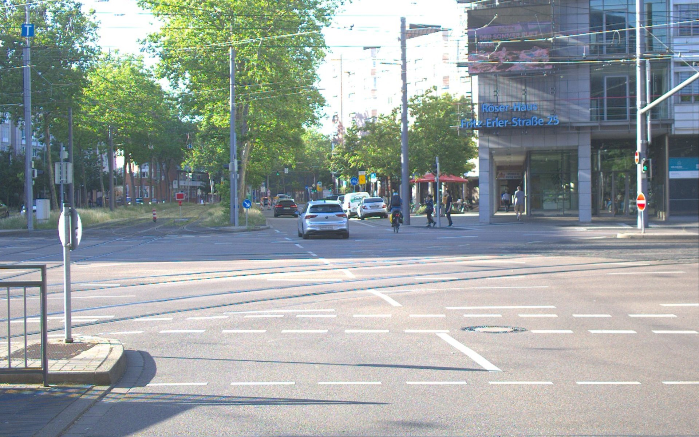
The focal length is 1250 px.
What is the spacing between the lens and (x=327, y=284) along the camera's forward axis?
883 inches

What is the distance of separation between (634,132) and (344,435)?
5620 cm

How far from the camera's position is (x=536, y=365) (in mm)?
11514

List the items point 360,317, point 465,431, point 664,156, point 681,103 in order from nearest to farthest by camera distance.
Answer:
point 465,431
point 360,317
point 681,103
point 664,156

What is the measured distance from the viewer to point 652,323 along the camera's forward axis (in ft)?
49.9

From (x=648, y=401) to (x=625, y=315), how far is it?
6.78 metres

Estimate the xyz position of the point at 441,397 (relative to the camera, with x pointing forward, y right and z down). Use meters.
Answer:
(9.64, 0.73, 1.41)

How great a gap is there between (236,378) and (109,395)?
1279mm

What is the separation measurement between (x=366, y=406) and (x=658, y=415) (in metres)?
2.09

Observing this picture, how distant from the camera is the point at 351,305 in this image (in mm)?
17760

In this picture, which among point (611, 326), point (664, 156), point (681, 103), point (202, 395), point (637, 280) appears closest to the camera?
point (202, 395)

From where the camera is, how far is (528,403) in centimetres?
938

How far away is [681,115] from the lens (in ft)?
202

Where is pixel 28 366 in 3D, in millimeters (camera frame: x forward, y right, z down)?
(10509, -2688, 1275)

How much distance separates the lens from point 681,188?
2458 inches

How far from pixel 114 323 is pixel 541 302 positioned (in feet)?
19.8

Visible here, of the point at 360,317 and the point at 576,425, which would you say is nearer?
the point at 576,425

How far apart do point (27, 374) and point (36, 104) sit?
6228cm

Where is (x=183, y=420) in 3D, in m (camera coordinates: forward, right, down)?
(8.63, -1.13, 1.42)

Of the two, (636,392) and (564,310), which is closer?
(636,392)

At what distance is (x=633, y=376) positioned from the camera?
1084 cm

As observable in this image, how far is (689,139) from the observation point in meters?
62.3

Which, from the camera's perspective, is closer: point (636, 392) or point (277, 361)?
point (636, 392)
